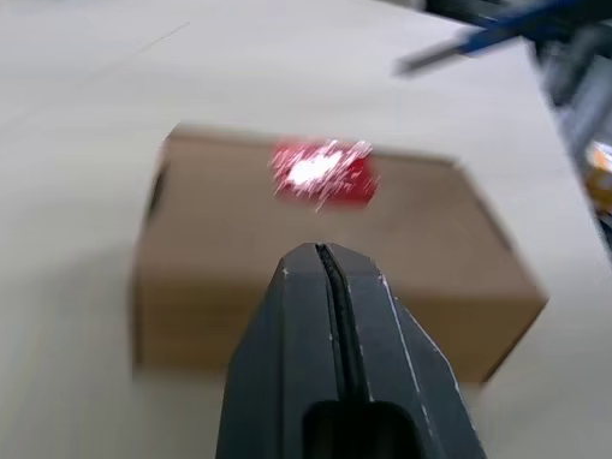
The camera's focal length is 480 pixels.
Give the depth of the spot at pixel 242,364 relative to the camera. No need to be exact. 64 mm
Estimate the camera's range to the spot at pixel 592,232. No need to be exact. 354 mm
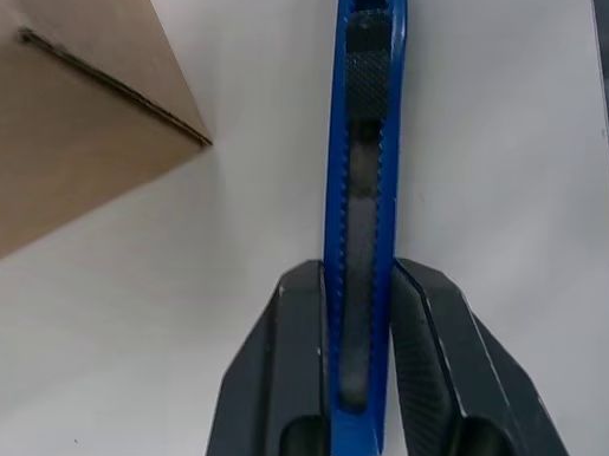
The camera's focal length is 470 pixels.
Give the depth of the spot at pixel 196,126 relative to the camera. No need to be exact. 102 mm
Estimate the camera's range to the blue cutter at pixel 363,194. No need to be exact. 95 mm
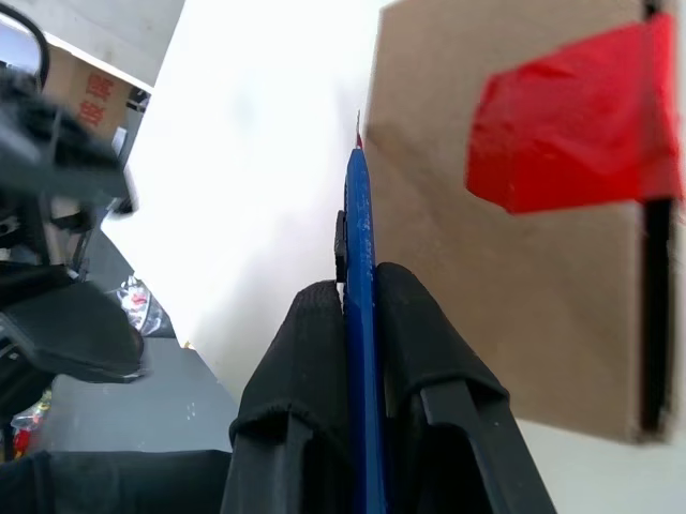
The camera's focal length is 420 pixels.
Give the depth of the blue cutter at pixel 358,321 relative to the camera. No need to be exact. 74 mm
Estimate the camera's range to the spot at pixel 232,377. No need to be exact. 314 mm
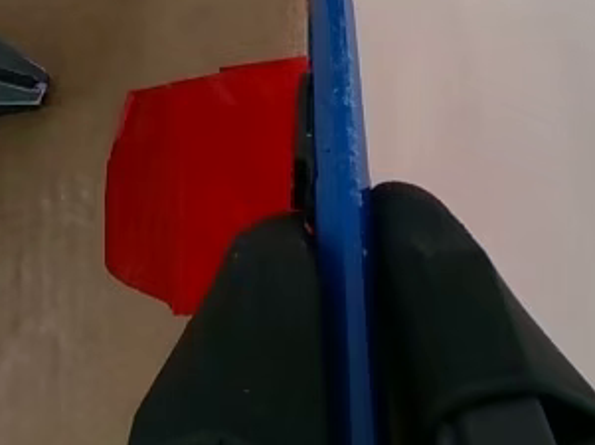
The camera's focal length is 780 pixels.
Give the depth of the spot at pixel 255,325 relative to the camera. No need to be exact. 67 mm
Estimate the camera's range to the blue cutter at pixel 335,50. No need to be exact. 98 mm
